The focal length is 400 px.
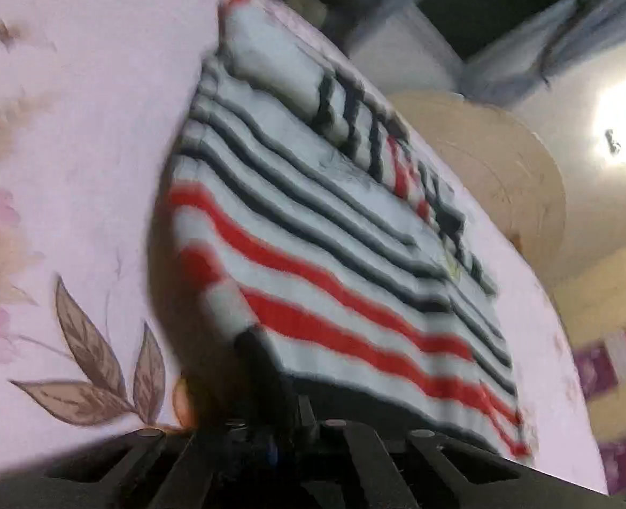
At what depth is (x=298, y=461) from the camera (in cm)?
9.0

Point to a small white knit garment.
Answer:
[337,237]

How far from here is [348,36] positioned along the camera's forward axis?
1.441m

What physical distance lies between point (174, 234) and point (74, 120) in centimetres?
6.1

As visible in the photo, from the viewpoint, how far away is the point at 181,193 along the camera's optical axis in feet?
0.459

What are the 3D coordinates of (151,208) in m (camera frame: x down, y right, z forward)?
(-0.017, -0.057, 0.134)

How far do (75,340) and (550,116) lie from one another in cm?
230.4

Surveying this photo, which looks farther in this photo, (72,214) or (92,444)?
(72,214)

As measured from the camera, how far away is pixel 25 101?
0.360ft

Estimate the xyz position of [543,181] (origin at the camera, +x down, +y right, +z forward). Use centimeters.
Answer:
(-47.5, 137.7, 208.5)

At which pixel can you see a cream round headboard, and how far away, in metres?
(497, 168), 2.031 metres

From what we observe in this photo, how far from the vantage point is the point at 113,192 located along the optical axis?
0.406 ft

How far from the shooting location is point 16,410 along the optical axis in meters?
0.067

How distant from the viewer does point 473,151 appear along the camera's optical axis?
1.962 metres

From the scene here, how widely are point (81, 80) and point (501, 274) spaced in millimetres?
634

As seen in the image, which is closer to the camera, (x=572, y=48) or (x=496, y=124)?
(x=572, y=48)

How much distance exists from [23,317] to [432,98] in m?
1.958

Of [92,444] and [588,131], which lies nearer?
[92,444]

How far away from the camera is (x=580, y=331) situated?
8.249 feet
